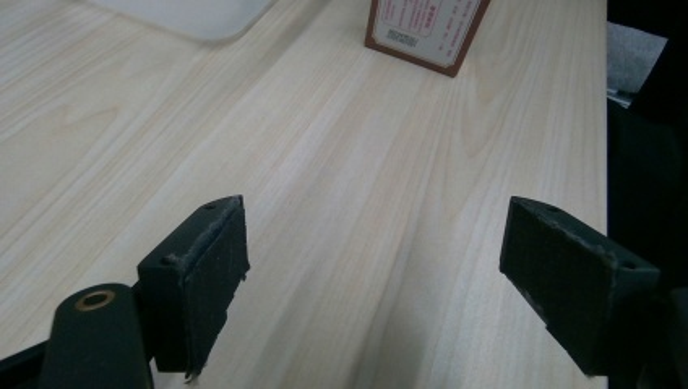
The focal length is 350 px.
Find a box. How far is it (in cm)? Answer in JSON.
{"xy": [421, 29], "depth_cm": 19.5}
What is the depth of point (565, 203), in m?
0.17
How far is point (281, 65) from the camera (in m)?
0.20
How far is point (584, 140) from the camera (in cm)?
19.0
